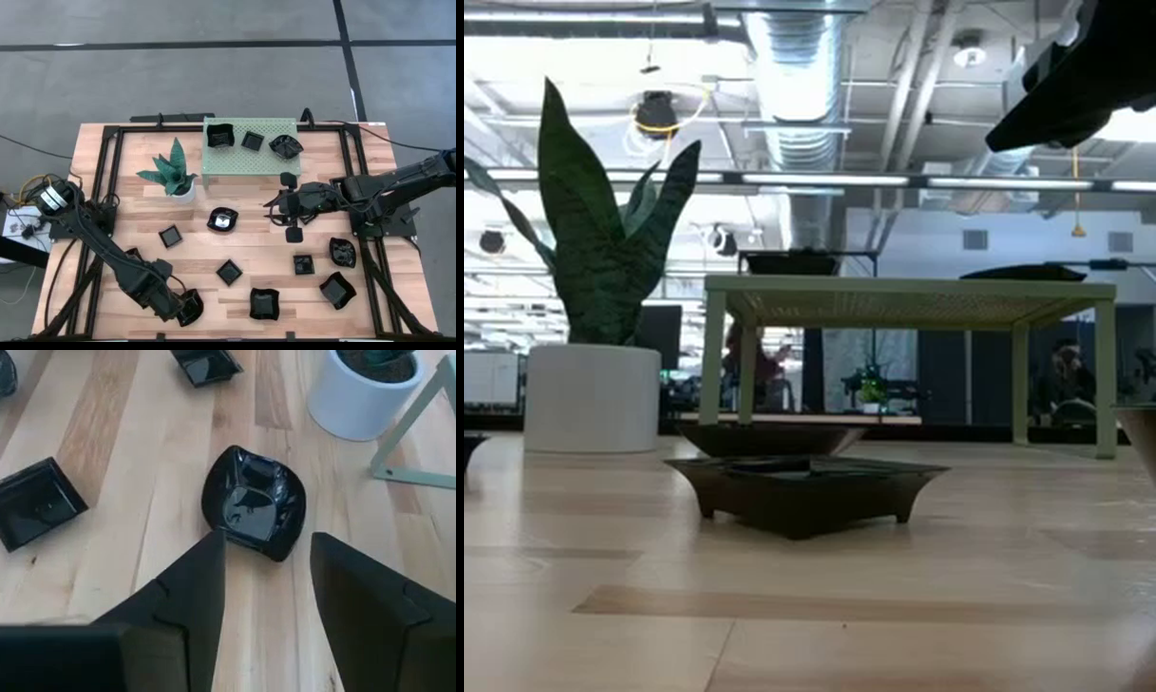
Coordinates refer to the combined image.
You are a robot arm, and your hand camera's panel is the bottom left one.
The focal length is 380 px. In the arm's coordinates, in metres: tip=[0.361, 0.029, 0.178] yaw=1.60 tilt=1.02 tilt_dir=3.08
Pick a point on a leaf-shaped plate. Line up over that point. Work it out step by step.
Leaf-shaped plate: at (255, 503)
Going straight down, the gripper lands at: (208, 678)
Gap right in the picture ≈ 0.032 m
Gap up in the picture ≈ 0.127 m
Picture right, in the arm's axes = (cos(yaw), sin(yaw)) = (cos(1.60), sin(1.60)) = (-0.029, 1.000)
Picture up, in the arm's axes = (-sin(yaw), cos(yaw)) = (-1.000, -0.029)
Move = gap right × picture right + gap up × picture up = 0.032 × (-0.029, 1.000) + 0.127 × (-1.000, -0.029) = (-0.128, 0.028) m
Target = tip + move = (0.361, 0.029) + (-0.128, 0.028) = (0.233, 0.057) m
Distance to move = √((-0.128)² + 0.028²) = 0.131 m
Lined up before the move (within 0.02 m)? 0.131 ≥ 0.02, so no
